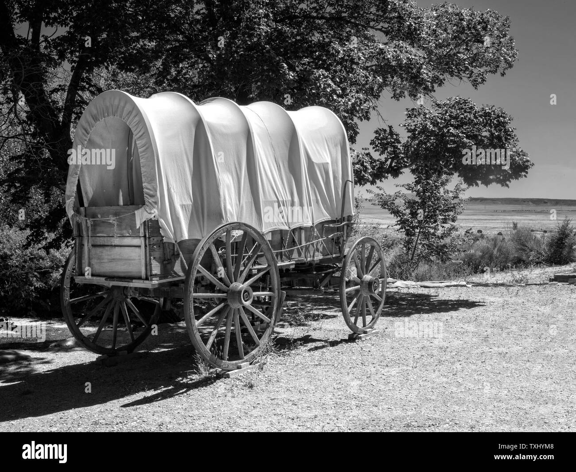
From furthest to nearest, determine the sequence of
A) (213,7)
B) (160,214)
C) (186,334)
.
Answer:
(213,7) > (186,334) > (160,214)

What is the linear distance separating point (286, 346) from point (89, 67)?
6.32 meters

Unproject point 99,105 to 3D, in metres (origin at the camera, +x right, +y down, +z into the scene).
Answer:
(-2.04, -1.41, 6.29)

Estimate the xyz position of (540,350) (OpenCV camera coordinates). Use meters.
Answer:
(3.44, 1.56, 7.91)

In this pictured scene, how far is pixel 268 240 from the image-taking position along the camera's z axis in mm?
7125

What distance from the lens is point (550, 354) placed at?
7.68 m

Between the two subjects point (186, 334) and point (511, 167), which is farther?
point (511, 167)

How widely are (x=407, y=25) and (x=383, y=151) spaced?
9.05ft

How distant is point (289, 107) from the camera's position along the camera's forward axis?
10.4 metres

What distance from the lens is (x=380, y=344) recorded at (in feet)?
27.1

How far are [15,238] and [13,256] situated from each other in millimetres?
797

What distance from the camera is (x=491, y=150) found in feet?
38.0

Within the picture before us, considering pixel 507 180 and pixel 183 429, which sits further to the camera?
pixel 507 180

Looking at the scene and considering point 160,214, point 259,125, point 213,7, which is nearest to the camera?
point 160,214

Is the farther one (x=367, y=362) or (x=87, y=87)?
(x=87, y=87)

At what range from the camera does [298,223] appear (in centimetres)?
751

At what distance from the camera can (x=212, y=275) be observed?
6.36 meters

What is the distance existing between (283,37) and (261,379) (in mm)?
6883

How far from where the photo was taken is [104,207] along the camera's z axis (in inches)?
250

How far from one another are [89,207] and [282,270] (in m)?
2.88

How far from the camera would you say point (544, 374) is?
6.68 m

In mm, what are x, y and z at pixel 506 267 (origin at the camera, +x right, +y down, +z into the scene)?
(7172, 1046, 19078)

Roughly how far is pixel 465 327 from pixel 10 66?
8.24 m
